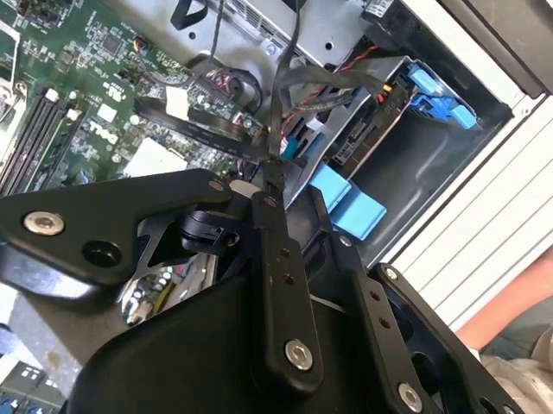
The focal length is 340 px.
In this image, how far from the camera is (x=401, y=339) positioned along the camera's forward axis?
0.081 meters

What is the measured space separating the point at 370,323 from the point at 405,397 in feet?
0.058

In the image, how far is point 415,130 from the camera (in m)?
0.268

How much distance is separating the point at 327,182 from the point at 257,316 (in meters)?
0.139

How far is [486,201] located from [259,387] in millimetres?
418

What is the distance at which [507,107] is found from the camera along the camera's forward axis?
0.184m

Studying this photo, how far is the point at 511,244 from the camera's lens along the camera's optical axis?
423mm

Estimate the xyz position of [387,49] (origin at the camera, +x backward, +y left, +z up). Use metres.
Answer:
(-0.207, -0.068, 0.096)

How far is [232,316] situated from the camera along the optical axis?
0.246 ft

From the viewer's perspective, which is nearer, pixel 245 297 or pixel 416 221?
pixel 245 297

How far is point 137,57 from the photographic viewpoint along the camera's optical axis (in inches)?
11.34

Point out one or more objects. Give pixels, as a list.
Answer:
- black wire (278, 103)

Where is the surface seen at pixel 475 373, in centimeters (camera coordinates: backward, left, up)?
(-8.6, -5.1, -4.2)

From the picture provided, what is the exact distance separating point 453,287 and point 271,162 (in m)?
0.390

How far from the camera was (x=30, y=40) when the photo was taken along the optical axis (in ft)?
0.907

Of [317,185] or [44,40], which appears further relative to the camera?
[44,40]

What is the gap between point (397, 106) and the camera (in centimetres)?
18.8

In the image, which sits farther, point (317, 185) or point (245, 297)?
point (317, 185)
